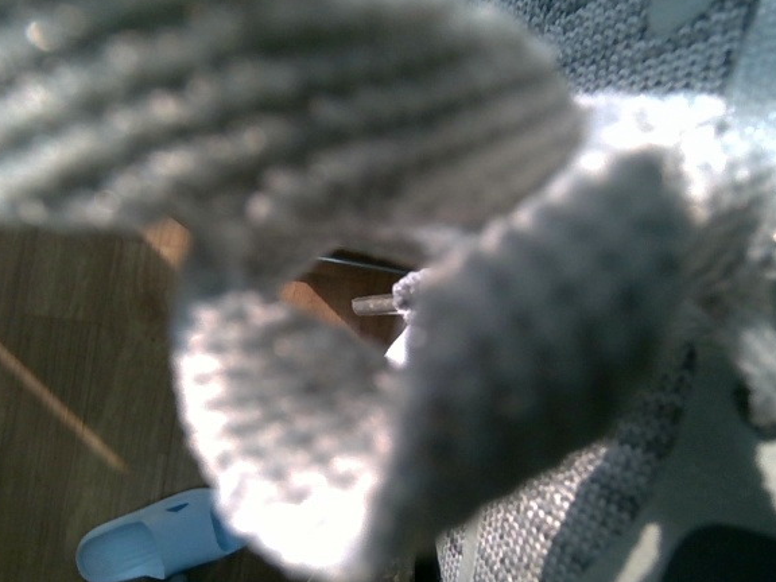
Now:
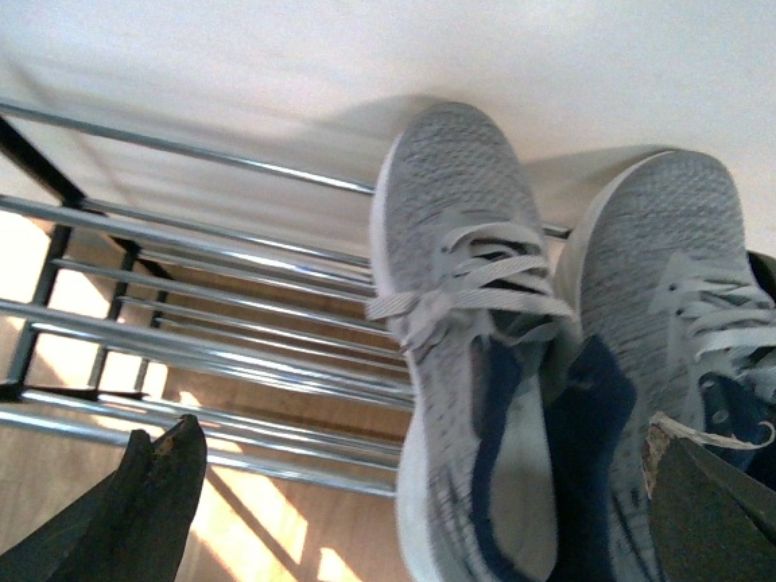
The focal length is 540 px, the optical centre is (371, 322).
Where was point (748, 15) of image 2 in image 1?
out of view
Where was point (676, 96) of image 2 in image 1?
out of view
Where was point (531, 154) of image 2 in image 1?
out of view
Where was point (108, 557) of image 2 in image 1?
on the gripper
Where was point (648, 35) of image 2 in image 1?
out of view
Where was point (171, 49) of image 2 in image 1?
out of view
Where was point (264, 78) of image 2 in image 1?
out of view
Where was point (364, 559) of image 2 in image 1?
hidden
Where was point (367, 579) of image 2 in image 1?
hidden
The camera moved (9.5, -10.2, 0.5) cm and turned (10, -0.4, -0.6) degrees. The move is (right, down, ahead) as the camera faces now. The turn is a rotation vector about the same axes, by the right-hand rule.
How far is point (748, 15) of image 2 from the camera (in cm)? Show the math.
Same point in image 1: out of view, so can't triangulate
Depth by eye ~ 19.9 cm
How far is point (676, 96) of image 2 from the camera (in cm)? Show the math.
Same point in image 1: out of view, so can't triangulate
Depth by eye ~ 24.6 cm
